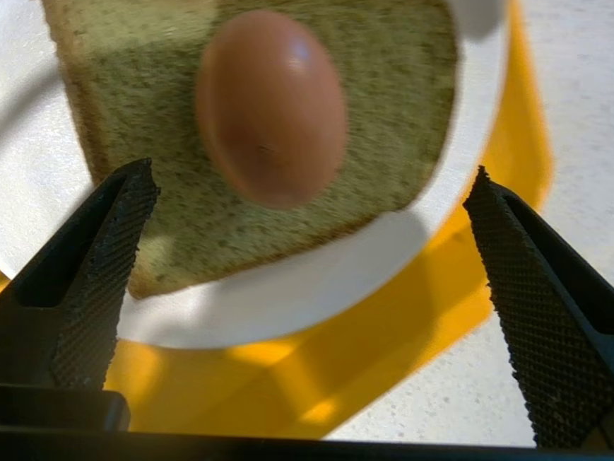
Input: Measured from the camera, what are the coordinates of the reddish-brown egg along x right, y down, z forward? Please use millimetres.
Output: (1, -27, 123)
